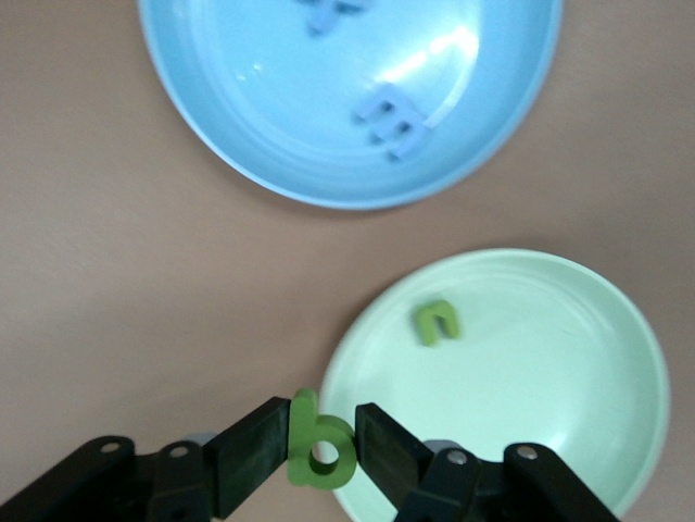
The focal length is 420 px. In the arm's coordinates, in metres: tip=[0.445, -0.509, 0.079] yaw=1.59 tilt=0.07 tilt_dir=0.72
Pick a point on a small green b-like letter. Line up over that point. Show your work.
Small green b-like letter: at (310, 429)
Spot straight below the gripper: (324, 424)
Gap right in the image: about -0.004 m
Gap up in the image: about 0.011 m
Image right, in the arm's axes = (cos(yaw), sin(yaw)) = (cos(1.59), sin(1.59)) = (-0.019, 1.000)
Image up, in the arm's axes = (-sin(yaw), cos(yaw)) = (-1.000, -0.019)
Move = gap right * image right + gap up * image up = -0.004 * (-0.019, 1.000) + 0.011 * (-1.000, -0.019) = (-0.011, -0.004) m
Target = tip + move = (0.445, -0.509) + (-0.011, -0.004) = (0.434, -0.513) m
Length of the move = sqrt((-0.011)^2 + (-0.004)^2) = 0.012 m
Lined up before the move (within 0.02 m)? 0.012 < 0.02, so yes
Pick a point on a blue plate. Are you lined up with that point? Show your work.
Blue plate: at (345, 103)
Spot straight below the gripper: (324, 424)
Gap right in the image: about 0.015 m
Gap up in the image: about 0.140 m
Image right, in the arm's axes = (cos(yaw), sin(yaw)) = (cos(1.59), sin(1.59)) = (-0.019, 1.000)
Image up, in the arm's axes = (-sin(yaw), cos(yaw)) = (-1.000, -0.019)
Move = gap right * image right + gap up * image up = 0.015 * (-0.019, 1.000) + 0.140 * (-1.000, -0.019) = (-0.140, 0.012) m
Target = tip + move = (0.445, -0.509) + (-0.140, 0.012) = (0.305, -0.497) m
Length of the move = sqrt((-0.140)^2 + 0.012^2) = 0.141 m
Lined up (within 0.02 m)? 0.141 >= 0.02, so no
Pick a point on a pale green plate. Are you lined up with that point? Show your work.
Pale green plate: at (556, 364)
Spot straight below the gripper: (324, 424)
Gap right in the image: about 0.141 m
Gap up in the image: about -0.015 m (measured in the arm's xy plane; from this camera angle, the point appears above the landing spot)
Image right, in the arm's axes = (cos(yaw), sin(yaw)) = (cos(1.59), sin(1.59)) = (-0.019, 1.000)
Image up, in the arm's axes = (-sin(yaw), cos(yaw)) = (-1.000, -0.019)
Move = gap right * image right + gap up * image up = 0.141 * (-0.019, 1.000) + (-0.015) * (-1.000, -0.019) = (0.012, 0.141) m
Target = tip + move = (0.445, -0.509) + (0.012, 0.141) = (0.457, -0.368) m
Length of the move = sqrt(0.012^2 + 0.141^2) = 0.142 m
Lined up (within 0.02 m)? 0.142 >= 0.02, so no
